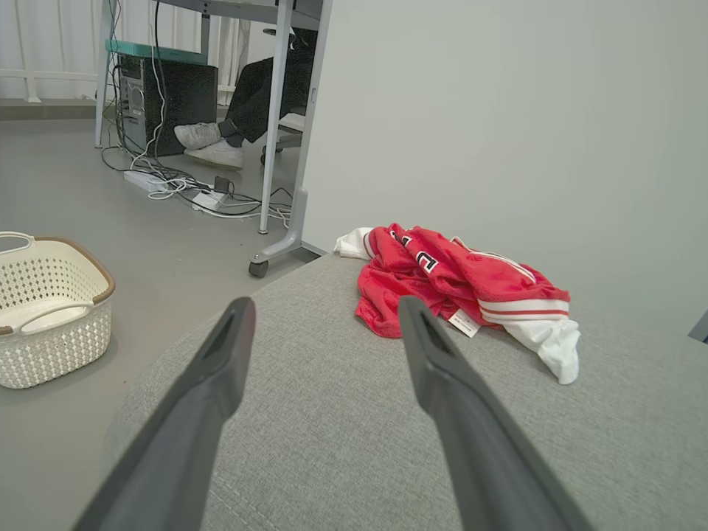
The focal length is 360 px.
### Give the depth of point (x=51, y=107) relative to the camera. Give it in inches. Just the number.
73.3

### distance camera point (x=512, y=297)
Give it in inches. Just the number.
12.4

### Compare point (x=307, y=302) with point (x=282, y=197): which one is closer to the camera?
point (x=307, y=302)

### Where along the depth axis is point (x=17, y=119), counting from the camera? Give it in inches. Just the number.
70.6

